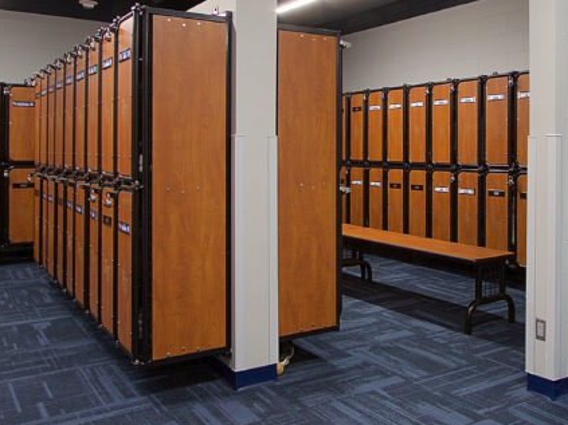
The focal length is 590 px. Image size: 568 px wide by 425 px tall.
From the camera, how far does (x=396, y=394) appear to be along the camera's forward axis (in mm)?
3331

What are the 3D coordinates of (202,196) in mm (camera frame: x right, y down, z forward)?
(-433, -108, 3526)

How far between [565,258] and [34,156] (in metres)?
6.55

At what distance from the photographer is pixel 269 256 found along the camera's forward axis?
142 inches

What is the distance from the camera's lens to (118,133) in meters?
3.76

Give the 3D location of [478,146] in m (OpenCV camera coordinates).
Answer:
(1.98, -0.66, 5.72)

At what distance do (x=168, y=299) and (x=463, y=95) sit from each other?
3775 mm

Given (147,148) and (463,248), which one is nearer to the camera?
(147,148)

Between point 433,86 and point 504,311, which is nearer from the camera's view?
point 504,311

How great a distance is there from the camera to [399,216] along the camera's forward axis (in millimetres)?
6860

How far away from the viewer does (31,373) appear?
4.10m

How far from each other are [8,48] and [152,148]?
21.7 ft

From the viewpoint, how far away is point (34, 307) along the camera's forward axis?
5.73 m

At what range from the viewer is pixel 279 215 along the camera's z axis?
3.72 metres

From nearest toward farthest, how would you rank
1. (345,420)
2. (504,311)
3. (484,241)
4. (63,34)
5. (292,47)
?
1. (345,420)
2. (292,47)
3. (504,311)
4. (484,241)
5. (63,34)

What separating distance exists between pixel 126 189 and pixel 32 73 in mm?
6363

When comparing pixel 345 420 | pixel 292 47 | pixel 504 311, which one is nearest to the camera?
pixel 345 420

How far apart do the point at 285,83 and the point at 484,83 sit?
284 cm

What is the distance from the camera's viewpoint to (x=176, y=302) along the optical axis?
11.5ft

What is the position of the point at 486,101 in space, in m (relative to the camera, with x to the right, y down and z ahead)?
(2.03, -1.11, 5.59)

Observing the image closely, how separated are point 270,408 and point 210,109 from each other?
166 centimetres

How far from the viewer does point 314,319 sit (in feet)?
12.8
